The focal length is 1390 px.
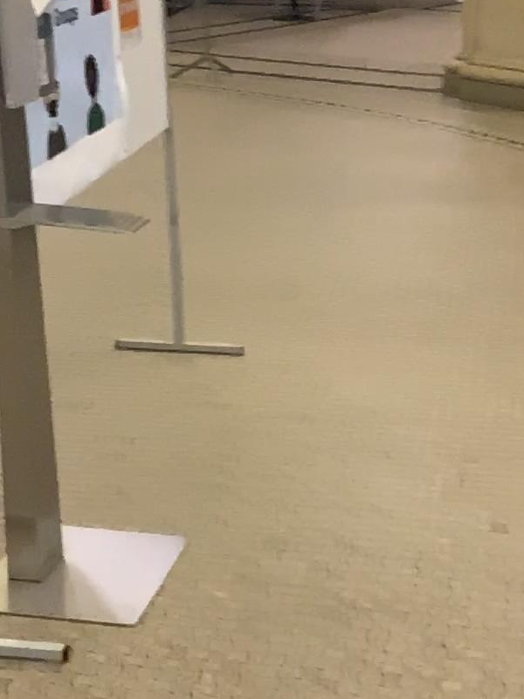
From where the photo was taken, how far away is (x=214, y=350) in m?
4.43

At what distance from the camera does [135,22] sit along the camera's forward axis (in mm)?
3969

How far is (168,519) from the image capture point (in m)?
3.37

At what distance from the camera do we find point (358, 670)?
2.73m

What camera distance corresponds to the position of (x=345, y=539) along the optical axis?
128 inches

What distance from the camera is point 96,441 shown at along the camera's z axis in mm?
3812

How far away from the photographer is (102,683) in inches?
106
